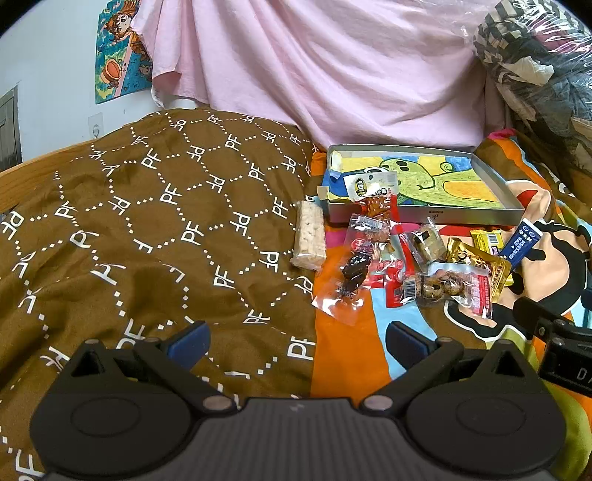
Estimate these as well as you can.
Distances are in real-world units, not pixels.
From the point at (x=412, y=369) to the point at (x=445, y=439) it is 3.4 cm.
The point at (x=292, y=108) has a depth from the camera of 54.4 cm.
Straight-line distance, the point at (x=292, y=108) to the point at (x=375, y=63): 24.4 cm.
